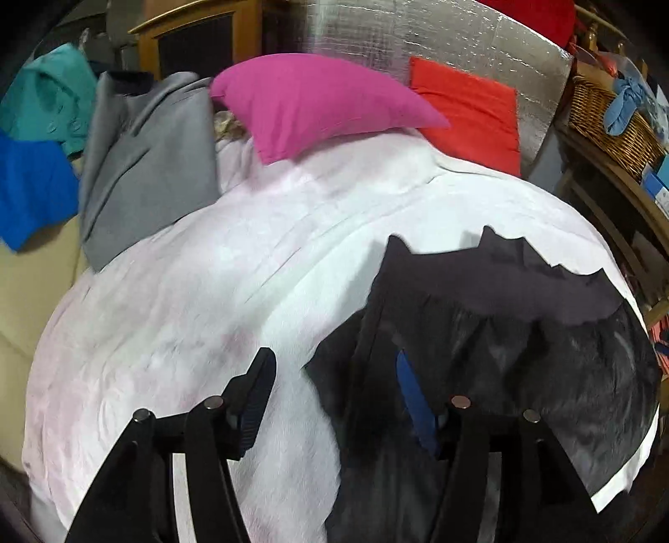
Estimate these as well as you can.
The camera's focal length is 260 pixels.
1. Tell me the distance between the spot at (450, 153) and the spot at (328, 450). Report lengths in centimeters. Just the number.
73.8
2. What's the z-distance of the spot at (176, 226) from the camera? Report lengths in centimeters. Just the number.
33.2
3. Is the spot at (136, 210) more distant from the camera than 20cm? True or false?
True
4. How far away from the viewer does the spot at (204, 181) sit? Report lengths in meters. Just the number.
0.359
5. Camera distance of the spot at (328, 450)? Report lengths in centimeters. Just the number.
17.6
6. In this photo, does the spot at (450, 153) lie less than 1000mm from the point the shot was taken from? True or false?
True
